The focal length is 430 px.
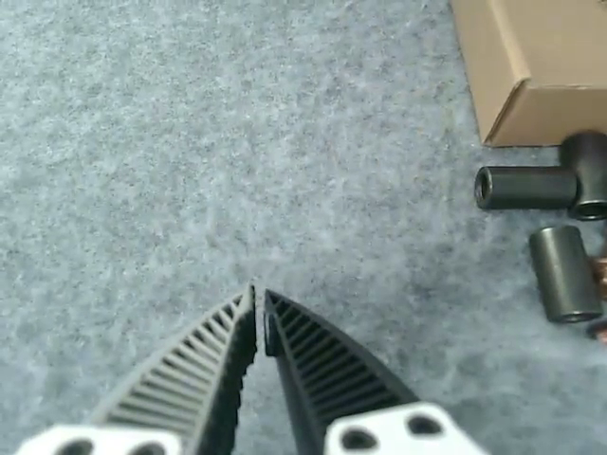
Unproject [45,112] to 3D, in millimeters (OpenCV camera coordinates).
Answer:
(-138, -64, 231)

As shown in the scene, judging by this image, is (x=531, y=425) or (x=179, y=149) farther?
(x=179, y=149)

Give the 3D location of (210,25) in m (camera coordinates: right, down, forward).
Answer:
(-0.053, -0.118, 0.246)

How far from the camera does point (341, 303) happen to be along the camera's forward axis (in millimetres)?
171

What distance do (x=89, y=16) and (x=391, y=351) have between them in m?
0.262

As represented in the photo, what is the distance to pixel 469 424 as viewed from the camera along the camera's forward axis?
149mm

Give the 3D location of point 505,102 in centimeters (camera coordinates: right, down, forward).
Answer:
(8.2, -5.1, 17.2)

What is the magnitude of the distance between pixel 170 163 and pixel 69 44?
0.382ft

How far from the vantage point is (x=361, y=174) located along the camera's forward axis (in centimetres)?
19.5

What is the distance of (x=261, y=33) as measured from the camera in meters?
0.239

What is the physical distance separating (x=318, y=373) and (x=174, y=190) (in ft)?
0.443

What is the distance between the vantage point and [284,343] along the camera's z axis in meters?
0.105

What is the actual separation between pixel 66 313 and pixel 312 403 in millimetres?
140

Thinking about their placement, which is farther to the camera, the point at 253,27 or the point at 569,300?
the point at 253,27

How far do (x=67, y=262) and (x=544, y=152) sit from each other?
217 mm

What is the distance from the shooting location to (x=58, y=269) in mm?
190

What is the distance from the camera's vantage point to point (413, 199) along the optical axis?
0.187 meters

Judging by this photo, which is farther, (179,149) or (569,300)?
(179,149)

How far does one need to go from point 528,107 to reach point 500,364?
10.1 cm

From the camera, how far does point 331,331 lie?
106mm

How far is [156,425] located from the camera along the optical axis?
0.255ft
